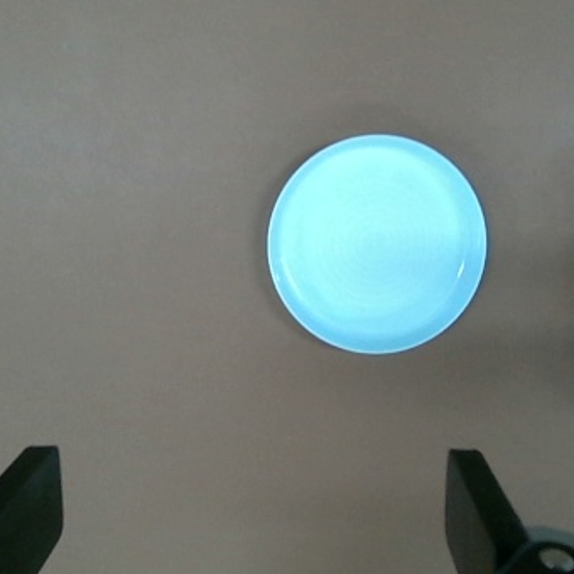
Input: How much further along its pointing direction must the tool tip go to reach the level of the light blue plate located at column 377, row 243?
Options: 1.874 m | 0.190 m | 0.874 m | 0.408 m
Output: 0.408 m
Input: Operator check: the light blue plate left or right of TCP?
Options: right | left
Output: right
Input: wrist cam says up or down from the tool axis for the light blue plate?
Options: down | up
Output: up
